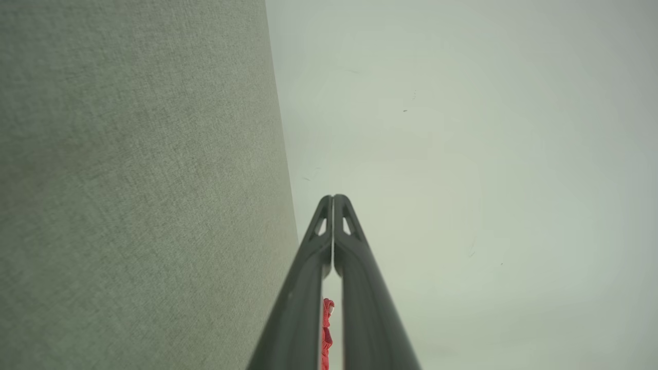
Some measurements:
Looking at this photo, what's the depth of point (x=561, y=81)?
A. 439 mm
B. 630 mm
A.
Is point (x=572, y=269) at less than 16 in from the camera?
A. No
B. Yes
A.
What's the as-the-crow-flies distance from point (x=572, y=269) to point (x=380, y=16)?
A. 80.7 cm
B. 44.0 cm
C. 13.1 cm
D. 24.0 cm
A.
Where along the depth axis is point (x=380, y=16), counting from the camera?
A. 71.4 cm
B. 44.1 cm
B.
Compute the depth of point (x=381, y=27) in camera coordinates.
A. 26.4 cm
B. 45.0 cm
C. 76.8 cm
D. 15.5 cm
B.
